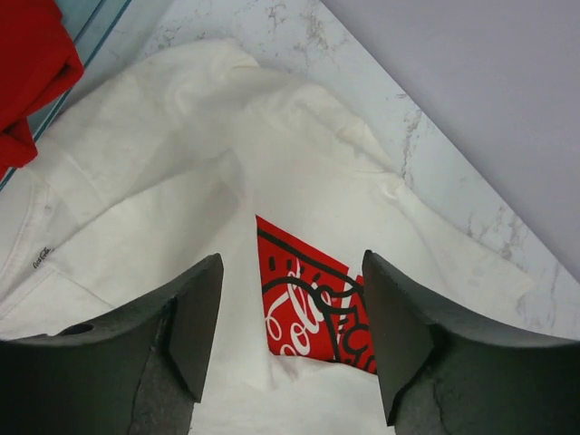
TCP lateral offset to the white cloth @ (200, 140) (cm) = left: 8.0
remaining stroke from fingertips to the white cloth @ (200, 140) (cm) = 16.9
